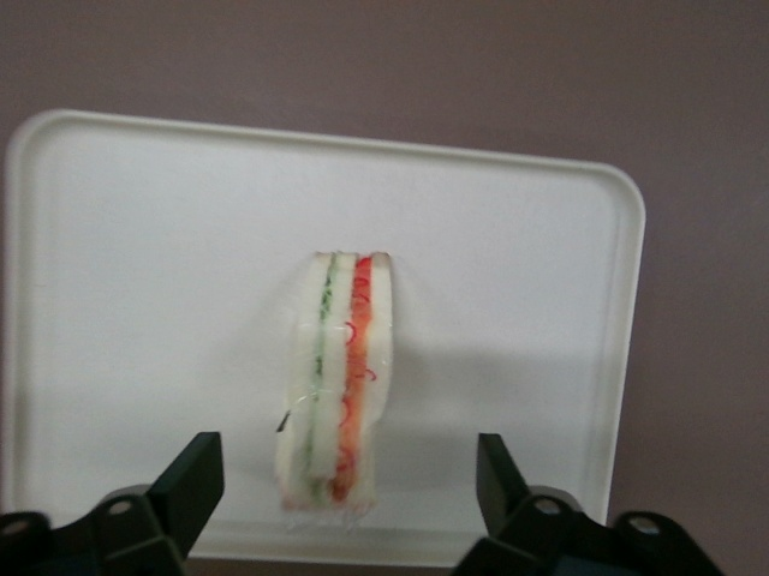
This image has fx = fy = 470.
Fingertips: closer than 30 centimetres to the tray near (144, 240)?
Yep.
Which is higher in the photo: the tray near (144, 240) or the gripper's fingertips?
The tray near (144, 240).
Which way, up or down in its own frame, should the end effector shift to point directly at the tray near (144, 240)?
Up.
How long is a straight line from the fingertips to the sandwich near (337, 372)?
0.066 metres.
